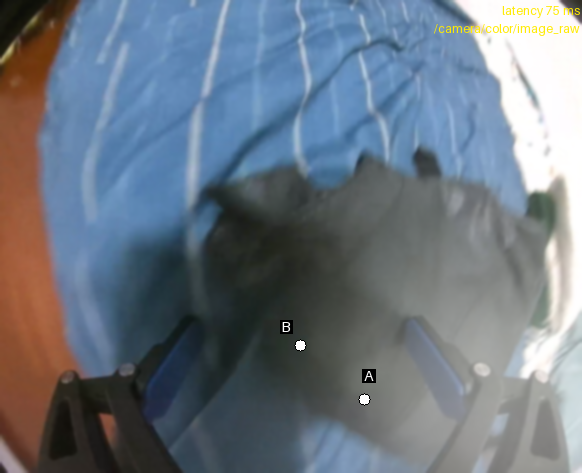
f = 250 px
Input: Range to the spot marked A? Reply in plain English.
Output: The estimated depth of the spot marked A from the camera is 11.4 cm.
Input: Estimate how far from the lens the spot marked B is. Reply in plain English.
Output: The spot marked B is at a depth of 11.8 cm.
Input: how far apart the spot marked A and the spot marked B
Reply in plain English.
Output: In the real scene, the spot marked A and the spot marked B are separated by 5.2 cm, point to point.
